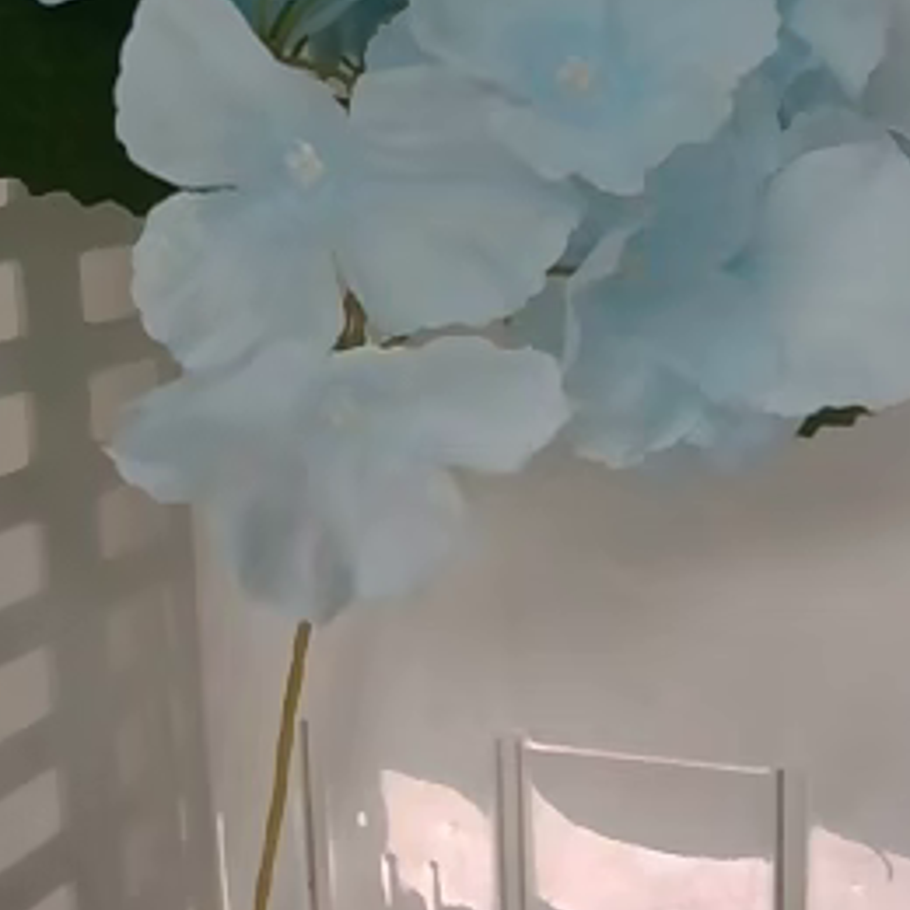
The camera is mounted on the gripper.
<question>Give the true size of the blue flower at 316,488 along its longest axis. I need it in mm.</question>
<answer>~53 millimetres</answer>
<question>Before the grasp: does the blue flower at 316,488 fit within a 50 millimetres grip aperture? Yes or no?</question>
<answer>yes</answer>
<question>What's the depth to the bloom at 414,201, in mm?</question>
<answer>~180 millimetres</answer>
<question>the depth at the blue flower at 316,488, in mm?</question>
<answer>~196 millimetres</answer>
